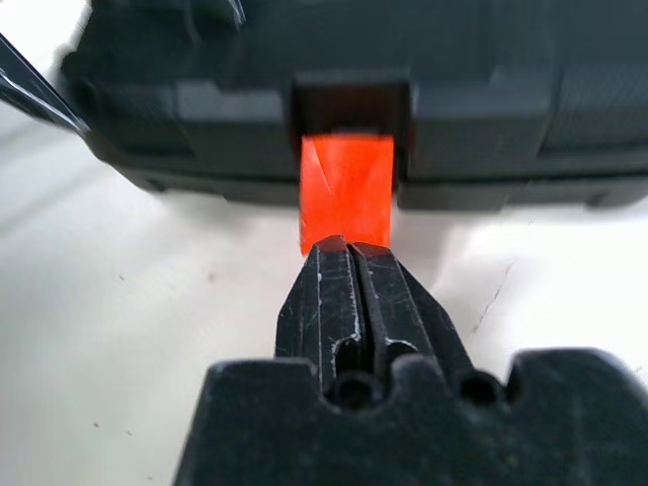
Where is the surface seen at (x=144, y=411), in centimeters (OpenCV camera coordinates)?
(-6.1, 5.9, 13.8)

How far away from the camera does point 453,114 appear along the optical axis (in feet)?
0.39

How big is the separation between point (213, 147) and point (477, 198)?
0.317ft

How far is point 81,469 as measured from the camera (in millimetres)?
132

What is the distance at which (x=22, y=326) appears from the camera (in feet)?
0.53

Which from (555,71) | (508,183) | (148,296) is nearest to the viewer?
(555,71)

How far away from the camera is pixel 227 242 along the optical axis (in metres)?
0.17

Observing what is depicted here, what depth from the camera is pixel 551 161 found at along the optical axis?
130 mm

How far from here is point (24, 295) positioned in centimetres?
17.0

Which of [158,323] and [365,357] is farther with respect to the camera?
[158,323]

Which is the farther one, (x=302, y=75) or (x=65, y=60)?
(x=65, y=60)

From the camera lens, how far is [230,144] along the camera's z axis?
14.1cm

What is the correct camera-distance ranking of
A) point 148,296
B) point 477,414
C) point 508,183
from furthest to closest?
1. point 148,296
2. point 508,183
3. point 477,414

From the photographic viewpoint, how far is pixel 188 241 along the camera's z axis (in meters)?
0.17

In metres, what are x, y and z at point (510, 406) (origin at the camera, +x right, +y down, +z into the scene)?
(0.025, 0.022, 0.052)

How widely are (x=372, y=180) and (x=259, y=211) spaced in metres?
0.06

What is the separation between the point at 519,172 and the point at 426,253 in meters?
0.04

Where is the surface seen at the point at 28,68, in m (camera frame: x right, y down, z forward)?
(-0.094, -0.056, 0.128)

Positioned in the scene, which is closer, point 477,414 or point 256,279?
point 477,414

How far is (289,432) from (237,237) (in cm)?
12.4

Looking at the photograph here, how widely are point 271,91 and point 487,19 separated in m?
0.07

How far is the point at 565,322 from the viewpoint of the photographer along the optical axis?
5.01 inches
